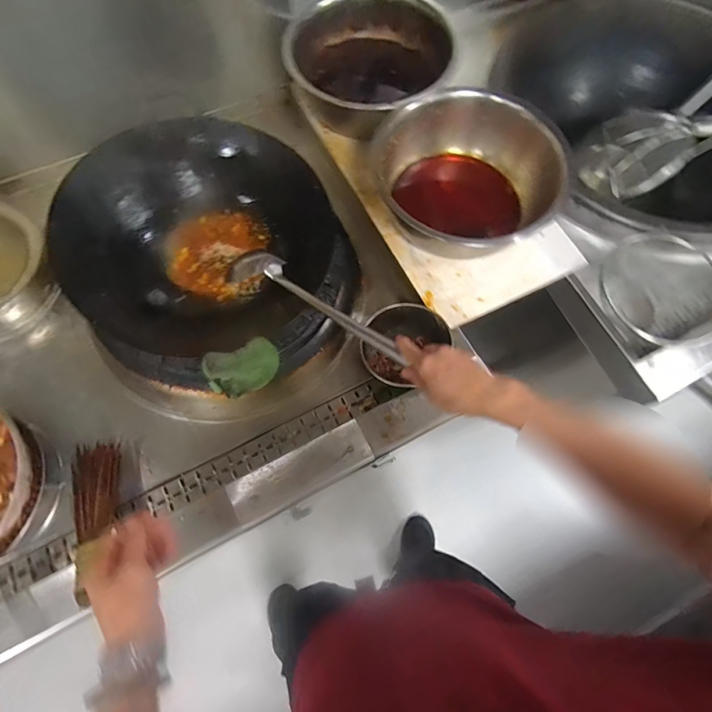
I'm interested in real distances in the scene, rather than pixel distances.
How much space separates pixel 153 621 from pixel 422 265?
731mm

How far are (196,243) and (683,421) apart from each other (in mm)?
2051

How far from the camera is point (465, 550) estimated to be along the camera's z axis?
54.59 inches

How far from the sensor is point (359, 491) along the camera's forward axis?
142.5 centimetres

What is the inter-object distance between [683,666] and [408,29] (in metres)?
1.207

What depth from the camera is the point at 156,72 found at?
1.101m

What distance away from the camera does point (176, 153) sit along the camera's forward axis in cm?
75.0

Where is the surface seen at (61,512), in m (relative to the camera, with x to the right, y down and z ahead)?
(-0.509, 0.272, 0.722)

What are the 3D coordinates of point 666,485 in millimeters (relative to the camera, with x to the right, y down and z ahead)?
(293, 123, 410)

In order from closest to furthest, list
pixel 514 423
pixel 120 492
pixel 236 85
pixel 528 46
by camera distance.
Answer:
1. pixel 514 423
2. pixel 120 492
3. pixel 236 85
4. pixel 528 46

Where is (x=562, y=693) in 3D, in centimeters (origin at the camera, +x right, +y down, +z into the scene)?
(12.9, 21.1, 27.1)

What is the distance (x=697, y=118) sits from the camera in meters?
1.197

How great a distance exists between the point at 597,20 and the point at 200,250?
1.561 metres

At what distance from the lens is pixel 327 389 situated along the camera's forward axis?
81.7 cm

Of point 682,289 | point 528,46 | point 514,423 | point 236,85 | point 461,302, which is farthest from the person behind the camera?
point 528,46

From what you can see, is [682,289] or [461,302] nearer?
[461,302]

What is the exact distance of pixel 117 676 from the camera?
0.368m

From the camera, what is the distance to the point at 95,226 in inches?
28.18

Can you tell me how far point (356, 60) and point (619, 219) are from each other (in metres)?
0.777

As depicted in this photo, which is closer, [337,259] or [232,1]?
[337,259]

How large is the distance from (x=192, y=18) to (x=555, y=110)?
3.850 feet

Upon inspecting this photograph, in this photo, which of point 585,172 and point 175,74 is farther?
point 585,172

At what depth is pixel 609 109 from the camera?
1335 millimetres
